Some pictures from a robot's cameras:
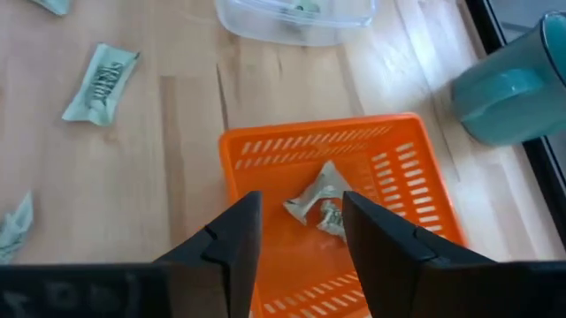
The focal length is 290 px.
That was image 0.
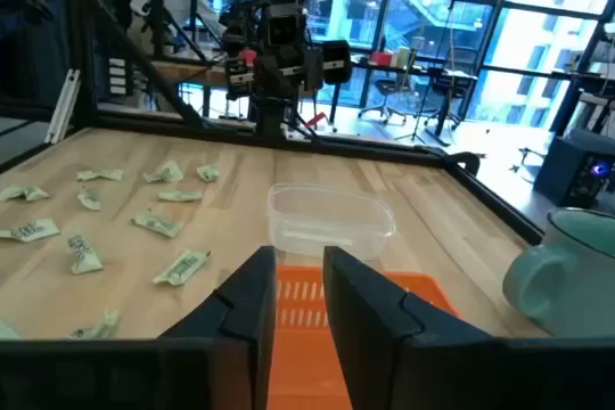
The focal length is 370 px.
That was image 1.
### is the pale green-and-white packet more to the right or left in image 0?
left

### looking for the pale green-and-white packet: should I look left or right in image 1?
left

